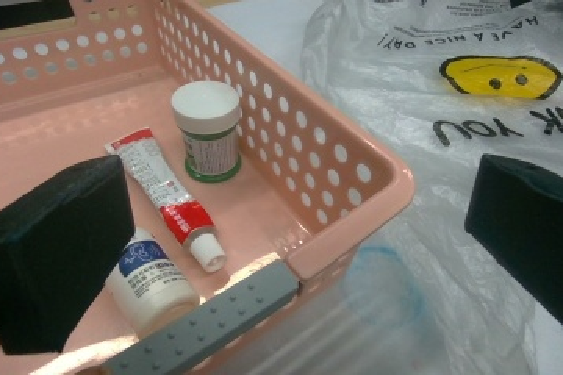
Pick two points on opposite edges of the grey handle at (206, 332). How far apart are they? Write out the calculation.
Real span ~ 1.2 cm
Edge pixels: (194, 311), (217, 350)
Span in pixels = sqrt((217 - 194)**2 + (350 - 311)**2) = 45 px
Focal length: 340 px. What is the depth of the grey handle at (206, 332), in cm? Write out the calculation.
Distance from the camera = focal length * real span / span in pixels = 340 * 1.2 / 45 = 9.1 cm
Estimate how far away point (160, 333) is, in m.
0.09
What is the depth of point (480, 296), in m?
0.19
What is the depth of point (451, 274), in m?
0.20
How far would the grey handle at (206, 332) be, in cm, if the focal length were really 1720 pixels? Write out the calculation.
Distance from the camera = focal length * real span / span in pixels = 1720 * 1.2 / 45 = 45.9 cm
